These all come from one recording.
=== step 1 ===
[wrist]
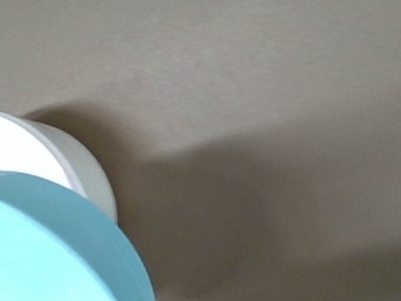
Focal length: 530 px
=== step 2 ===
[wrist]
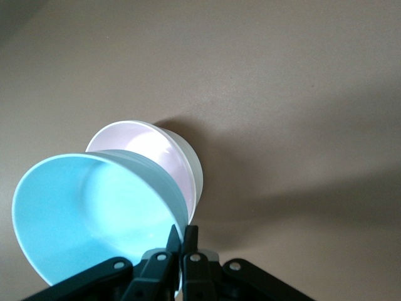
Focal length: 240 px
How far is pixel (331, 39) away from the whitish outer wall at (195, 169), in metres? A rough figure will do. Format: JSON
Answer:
{"estimate_m": 0.15}
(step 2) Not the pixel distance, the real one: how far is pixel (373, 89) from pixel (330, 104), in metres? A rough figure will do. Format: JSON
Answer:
{"estimate_m": 0.03}
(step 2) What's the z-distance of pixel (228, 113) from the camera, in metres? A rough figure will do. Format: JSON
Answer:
{"estimate_m": 0.23}
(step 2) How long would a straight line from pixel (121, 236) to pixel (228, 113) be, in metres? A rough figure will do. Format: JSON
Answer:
{"estimate_m": 0.14}
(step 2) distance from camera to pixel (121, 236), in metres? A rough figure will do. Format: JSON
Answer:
{"estimate_m": 0.19}
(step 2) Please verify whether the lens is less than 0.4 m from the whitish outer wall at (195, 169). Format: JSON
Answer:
{"estimate": true}
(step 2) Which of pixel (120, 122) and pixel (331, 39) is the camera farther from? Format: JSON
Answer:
{"estimate": "pixel (120, 122)"}
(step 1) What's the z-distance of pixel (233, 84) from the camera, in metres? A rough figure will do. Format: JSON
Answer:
{"estimate_m": 0.26}
